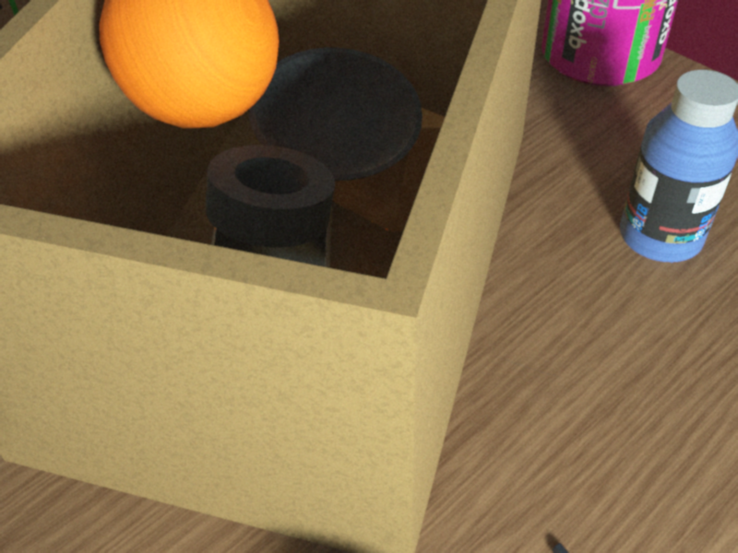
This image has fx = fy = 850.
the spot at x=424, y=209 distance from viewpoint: 26.7 centimetres
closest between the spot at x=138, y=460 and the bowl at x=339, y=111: the spot at x=138, y=460
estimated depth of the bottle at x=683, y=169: 43.0 centimetres
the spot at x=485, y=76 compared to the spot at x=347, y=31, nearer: the spot at x=485, y=76
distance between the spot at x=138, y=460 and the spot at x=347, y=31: 29.0 centimetres
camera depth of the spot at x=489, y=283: 47.2 centimetres
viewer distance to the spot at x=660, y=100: 57.9 centimetres
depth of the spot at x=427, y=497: 37.8 centimetres
